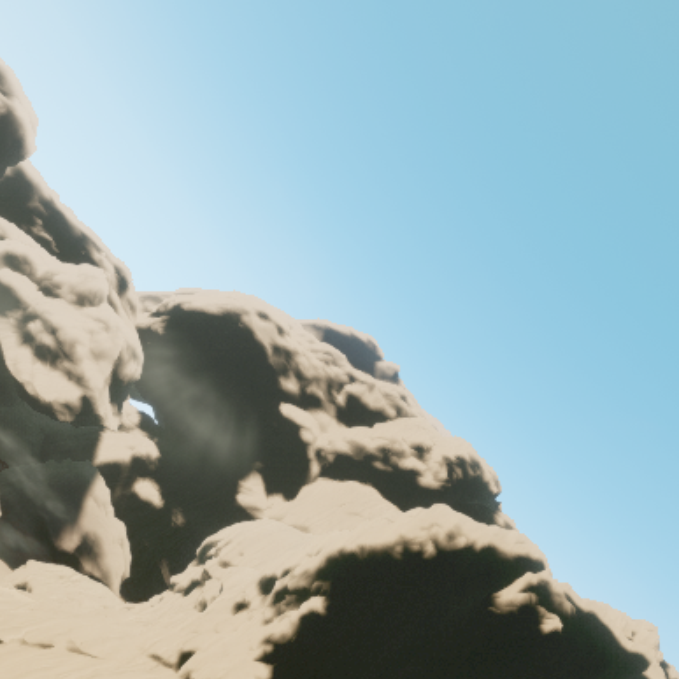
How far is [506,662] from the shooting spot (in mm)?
33856

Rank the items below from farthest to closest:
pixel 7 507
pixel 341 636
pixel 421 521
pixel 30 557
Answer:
1. pixel 7 507
2. pixel 30 557
3. pixel 421 521
4. pixel 341 636

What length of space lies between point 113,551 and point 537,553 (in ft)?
209

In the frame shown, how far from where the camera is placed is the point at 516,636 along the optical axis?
1365 inches

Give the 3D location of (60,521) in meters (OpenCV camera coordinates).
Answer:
(-34.84, 23.41, 76.48)

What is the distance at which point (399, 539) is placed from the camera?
130 ft

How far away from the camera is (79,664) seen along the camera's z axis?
35890 mm

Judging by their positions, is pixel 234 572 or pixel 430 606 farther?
pixel 234 572

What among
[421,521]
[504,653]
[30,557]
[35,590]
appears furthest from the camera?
[30,557]

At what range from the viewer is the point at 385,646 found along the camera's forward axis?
122 ft

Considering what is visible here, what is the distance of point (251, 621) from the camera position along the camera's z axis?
137 feet

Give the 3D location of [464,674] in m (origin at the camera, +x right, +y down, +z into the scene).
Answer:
(8.01, 20.97, 34.26)

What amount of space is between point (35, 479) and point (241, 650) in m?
55.9

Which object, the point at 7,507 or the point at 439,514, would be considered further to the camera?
the point at 7,507

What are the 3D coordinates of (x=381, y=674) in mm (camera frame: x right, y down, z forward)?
(3068, 22242, 37000)

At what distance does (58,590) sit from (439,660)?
4018 cm

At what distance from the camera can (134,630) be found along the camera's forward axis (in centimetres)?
4592

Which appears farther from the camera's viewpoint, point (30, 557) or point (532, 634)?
point (30, 557)

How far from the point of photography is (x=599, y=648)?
125 ft

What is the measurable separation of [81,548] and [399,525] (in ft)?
180

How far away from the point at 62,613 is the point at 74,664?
8902 mm

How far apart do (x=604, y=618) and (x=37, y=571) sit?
2038 inches

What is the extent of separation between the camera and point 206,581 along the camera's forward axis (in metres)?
55.2
